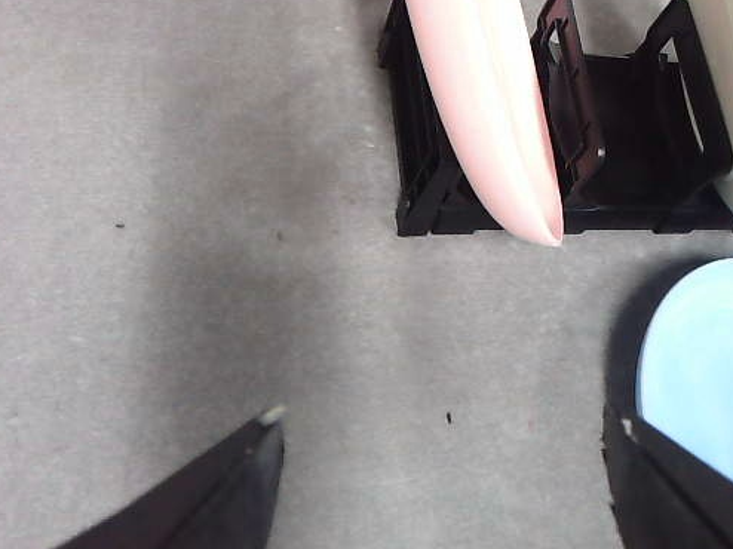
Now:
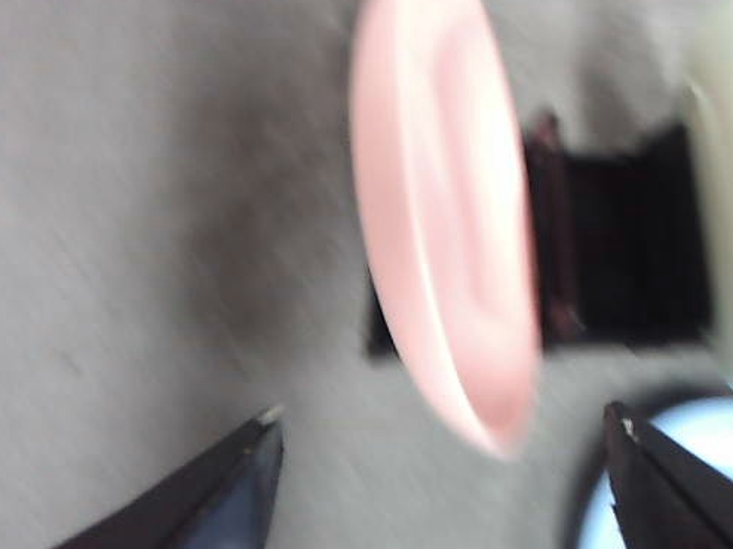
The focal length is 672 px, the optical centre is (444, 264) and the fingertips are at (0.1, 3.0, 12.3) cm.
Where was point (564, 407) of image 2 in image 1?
[592, 278]
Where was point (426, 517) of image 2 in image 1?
[466, 369]
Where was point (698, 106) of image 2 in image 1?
out of view
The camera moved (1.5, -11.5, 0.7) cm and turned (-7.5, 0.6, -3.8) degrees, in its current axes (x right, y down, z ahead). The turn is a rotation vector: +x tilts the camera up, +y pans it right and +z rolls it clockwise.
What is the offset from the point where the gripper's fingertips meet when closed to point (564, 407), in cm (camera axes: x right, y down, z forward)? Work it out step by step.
Match in image 1: (592, 278)
Lens distortion: small
Without the rotation = (592, 278) rotated by (7.5, -0.6, 3.8) degrees = (587, 199)
Parallax in y = 199 − 407 = -208 px
Pixels from centre = 199 − 264 = -65 px
Depth = (focal length × move down − pixels from centre × move ahead) ÷ parallax = (672 × (-11.5) − (-65) × 0.7) ÷ (-208) = (-7728 − (-45.5)) ÷ (-208) = -7682.5 ÷ (-208) = 36.9 cm
Right of the camera = (x − centre x) × depth ÷ focal length = (564 − 444) × 36.9 ÷ 672 = 6.6 cm
Down from the camera = (y − centre y) × depth ÷ focal length = (407 − 264) × 36.9 ÷ 672 = 7.9 cm
Offset = (right, down, depth) − fingertips = (6.6, 7.9, 36.9) − (0.1, 3.0, 12.3) = (6.5, 4.9, 24.6) cm
Between the fingers? no
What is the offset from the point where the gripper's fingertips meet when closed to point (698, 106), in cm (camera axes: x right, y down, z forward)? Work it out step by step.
Match in image 1: out of view, so can't triangulate
Depth by eye ≈ 30.0 cm
Right of the camera = (x − centre x) × depth ÷ focal length = (698 − 444) × 30.0 ÷ 672 = 11.3 cm
Down from the camera = (y − centre y) × depth ÷ focal length = (106 − 264) × 30.0 ÷ 672 = -7.1 cm
Offset = (right, down, depth) − fingertips = (11.3, -7.1, 30.0) − (0.1, 3.0, 12.3) = (11.2, -10.1, 17.7) cm
Between the fingers? no
